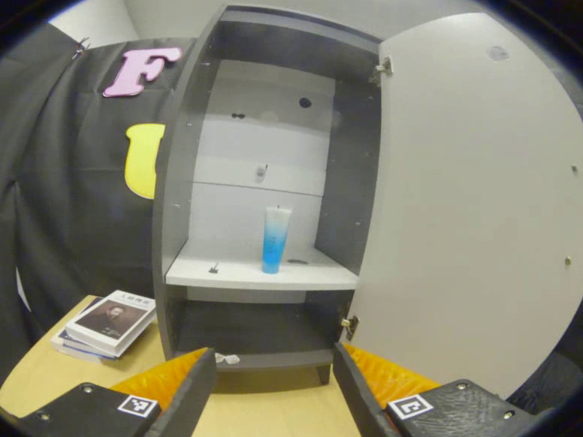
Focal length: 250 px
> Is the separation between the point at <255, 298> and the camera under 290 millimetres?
No
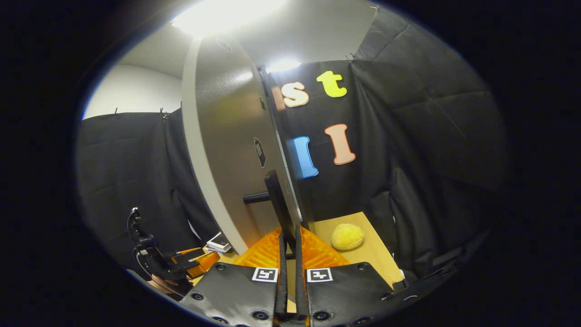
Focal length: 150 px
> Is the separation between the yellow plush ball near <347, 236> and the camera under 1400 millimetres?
Yes
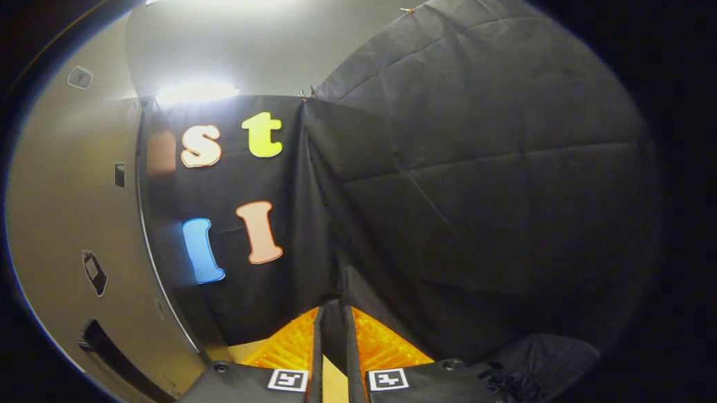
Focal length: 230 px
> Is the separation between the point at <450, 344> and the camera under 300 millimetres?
No
